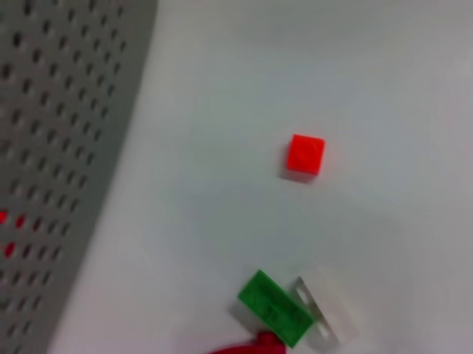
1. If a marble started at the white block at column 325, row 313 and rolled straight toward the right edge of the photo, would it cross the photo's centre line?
No.
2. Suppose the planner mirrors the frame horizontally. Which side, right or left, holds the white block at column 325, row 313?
Left.
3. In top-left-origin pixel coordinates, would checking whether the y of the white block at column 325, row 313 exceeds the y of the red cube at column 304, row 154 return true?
Yes.
